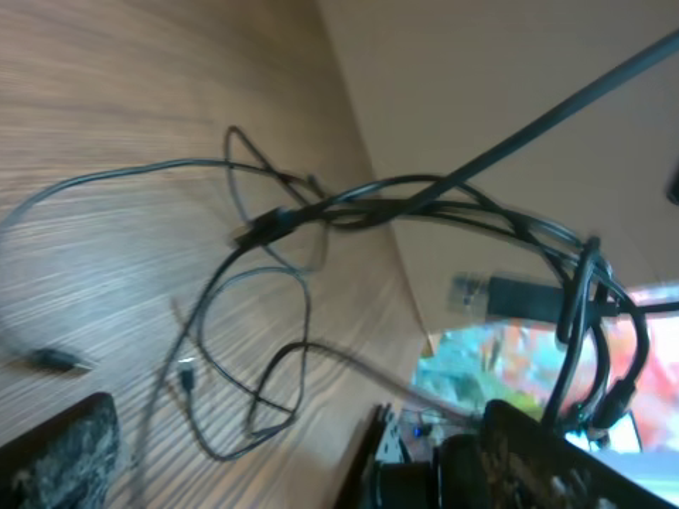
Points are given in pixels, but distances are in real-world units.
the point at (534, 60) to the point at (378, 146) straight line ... 31.0 centimetres.
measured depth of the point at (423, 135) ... 90.8 centimetres.
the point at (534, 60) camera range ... 82.7 centimetres.
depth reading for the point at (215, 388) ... 34.1 centimetres.
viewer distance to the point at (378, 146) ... 94.0 centimetres.
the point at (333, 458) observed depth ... 48.4 centimetres.
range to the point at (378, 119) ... 92.8 centimetres.
